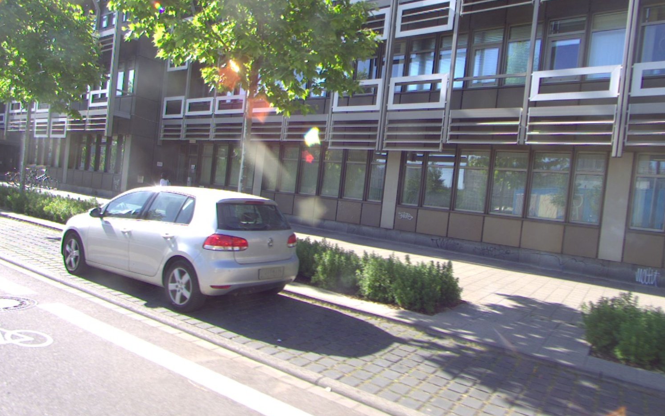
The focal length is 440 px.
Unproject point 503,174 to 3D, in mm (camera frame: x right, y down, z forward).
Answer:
(5732, -1088, 14371)

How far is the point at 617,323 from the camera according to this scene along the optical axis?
17.2 ft

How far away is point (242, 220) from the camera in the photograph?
630cm

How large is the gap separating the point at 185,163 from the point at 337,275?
19.9 m

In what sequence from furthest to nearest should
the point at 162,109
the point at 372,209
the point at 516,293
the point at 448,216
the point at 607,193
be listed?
1. the point at 162,109
2. the point at 372,209
3. the point at 448,216
4. the point at 607,193
5. the point at 516,293

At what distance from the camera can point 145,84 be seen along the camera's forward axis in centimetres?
2428

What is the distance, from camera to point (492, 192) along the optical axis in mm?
14346

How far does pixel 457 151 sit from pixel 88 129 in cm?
2028

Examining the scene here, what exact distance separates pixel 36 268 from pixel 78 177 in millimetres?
22959

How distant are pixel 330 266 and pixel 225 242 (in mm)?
2266

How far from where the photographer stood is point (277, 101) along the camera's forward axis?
926 centimetres

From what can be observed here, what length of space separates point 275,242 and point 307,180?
14124mm

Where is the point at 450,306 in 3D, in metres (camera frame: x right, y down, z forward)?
(1.89, 1.51, 6.88)

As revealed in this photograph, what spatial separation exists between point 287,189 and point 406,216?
21.6 ft

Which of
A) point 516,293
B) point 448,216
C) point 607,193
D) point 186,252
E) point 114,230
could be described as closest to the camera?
point 186,252

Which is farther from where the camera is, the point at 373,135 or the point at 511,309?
the point at 373,135

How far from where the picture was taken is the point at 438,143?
46.9ft

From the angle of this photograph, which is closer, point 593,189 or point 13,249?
point 13,249

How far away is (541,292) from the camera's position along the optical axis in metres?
9.08

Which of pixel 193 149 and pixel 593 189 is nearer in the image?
pixel 593 189

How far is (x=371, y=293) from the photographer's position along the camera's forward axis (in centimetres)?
683

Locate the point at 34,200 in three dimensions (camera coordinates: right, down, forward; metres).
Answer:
(-9.01, -0.21, 14.02)

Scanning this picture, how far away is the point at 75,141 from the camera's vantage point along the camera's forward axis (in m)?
29.1
